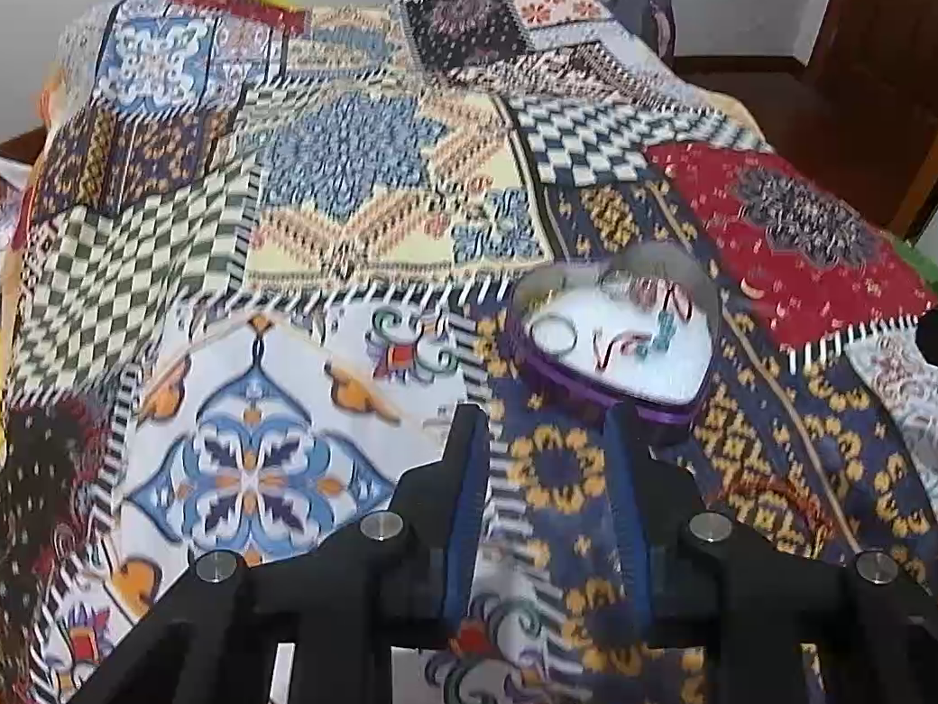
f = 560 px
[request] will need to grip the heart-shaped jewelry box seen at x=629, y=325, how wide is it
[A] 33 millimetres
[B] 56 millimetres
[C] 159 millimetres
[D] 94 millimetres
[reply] D
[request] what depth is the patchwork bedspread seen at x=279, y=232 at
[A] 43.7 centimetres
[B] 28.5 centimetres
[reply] B
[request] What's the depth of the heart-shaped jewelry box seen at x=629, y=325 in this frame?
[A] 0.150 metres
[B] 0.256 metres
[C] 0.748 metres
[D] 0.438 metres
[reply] B
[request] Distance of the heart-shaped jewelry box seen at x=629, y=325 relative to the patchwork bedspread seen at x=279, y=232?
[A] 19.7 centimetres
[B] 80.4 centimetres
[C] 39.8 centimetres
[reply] A
